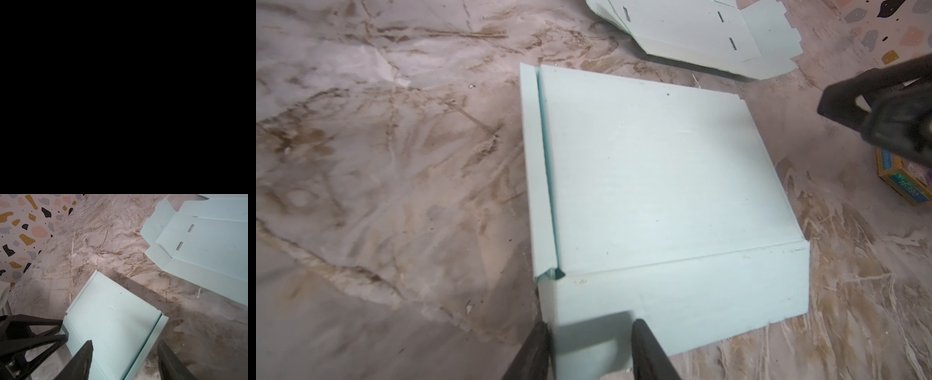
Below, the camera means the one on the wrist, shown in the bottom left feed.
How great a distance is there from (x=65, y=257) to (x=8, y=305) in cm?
29.5

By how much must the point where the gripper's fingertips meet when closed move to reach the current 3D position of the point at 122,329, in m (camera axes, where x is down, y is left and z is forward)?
(0.006, 0.001, 0.049)

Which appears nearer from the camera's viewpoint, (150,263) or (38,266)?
(150,263)

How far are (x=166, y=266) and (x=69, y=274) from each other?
0.907 feet

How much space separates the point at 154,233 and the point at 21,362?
30.2 cm

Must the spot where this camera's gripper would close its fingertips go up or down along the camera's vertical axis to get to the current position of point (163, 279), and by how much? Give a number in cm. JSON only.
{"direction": "up", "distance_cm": 6.4}

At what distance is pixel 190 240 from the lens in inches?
7.85

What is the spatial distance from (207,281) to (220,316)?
0.164 feet

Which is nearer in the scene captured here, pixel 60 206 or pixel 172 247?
pixel 172 247

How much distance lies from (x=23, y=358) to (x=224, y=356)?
271 mm

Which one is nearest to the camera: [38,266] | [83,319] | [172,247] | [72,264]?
[83,319]

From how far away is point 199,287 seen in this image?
16.4cm

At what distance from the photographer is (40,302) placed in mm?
327

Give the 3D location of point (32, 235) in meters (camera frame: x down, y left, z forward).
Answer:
(-0.230, 0.434, 0.499)

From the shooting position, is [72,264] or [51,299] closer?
[51,299]

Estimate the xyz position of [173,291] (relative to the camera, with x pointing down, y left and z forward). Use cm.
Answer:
(0.7, -8.4, 17.8)

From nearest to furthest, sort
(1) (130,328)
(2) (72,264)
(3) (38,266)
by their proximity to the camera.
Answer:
(1) (130,328) < (2) (72,264) < (3) (38,266)

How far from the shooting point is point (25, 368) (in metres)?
0.16

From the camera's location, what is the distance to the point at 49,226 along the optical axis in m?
0.53

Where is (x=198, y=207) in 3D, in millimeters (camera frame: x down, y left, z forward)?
(-159, -159, 221)

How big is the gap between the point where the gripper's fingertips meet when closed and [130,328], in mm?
46

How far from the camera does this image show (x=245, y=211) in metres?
0.18

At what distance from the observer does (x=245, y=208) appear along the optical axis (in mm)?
180

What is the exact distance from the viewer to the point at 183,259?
0.625 feet

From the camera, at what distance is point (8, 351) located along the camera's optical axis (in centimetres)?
13.3

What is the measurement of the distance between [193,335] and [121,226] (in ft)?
0.99

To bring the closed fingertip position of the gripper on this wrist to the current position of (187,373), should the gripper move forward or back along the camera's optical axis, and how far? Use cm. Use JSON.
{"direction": "back", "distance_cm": 3.5}
